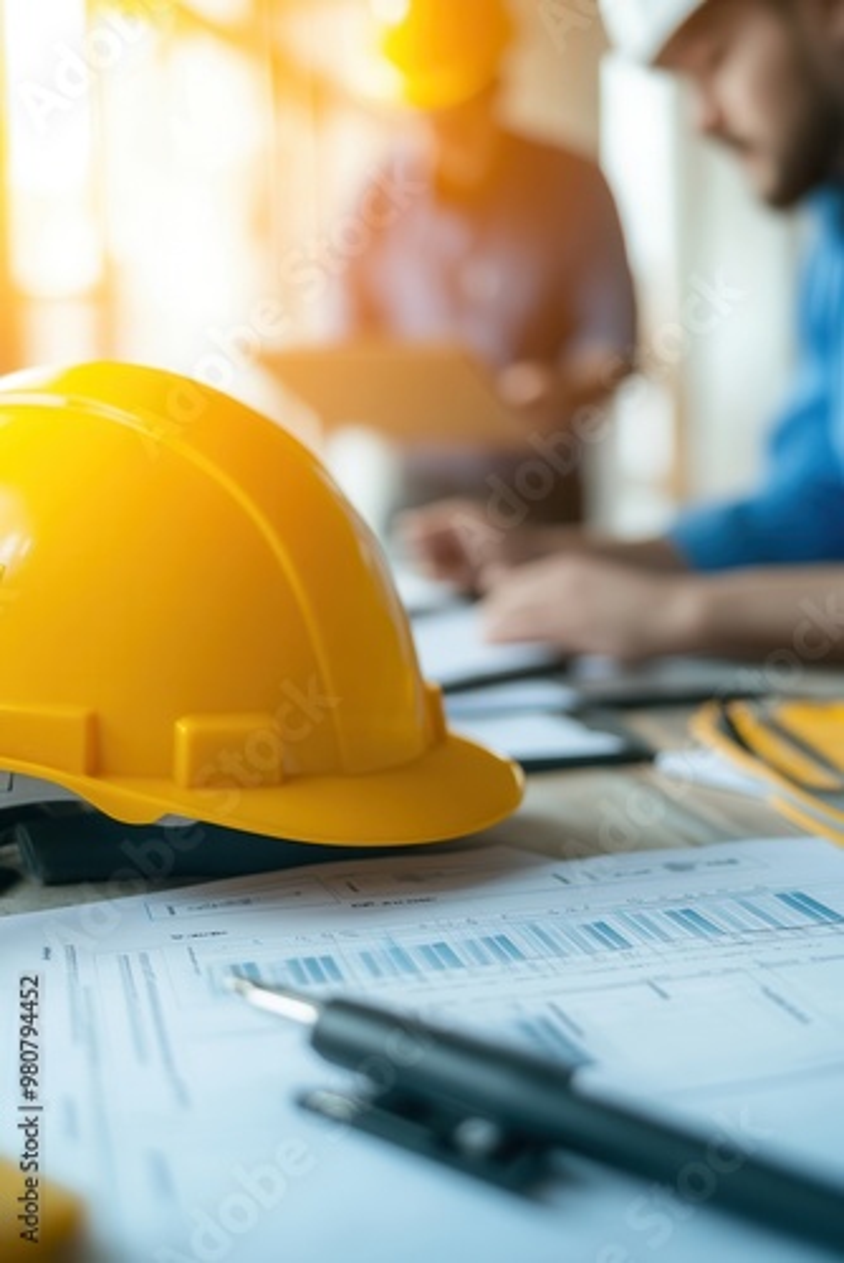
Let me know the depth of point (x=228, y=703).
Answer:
0.430 m
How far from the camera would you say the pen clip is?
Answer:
0.343 m
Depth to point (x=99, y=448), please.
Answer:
0.436 m
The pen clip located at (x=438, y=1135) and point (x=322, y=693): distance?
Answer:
0.116 m
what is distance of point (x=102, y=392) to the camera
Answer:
0.446 m
